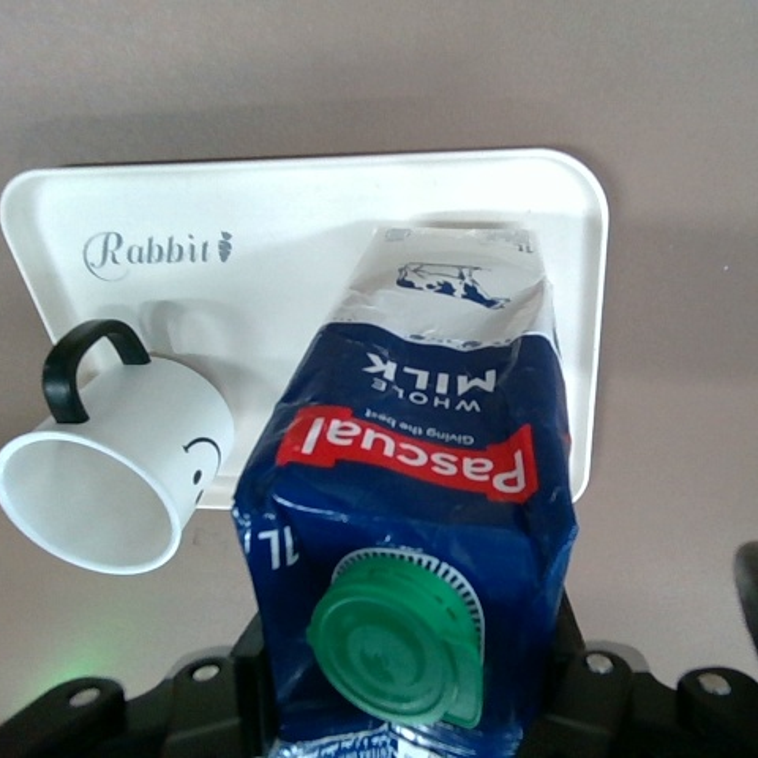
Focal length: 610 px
The estimated length of the cup is 11.9 cm.
Side to side, the width of the cup is about 8.1 cm.
The range from the camera to the tray is 32.4 cm.
The estimated distance from the tray at (x=225, y=259) to the cup at (x=101, y=485) is 15.0 cm.
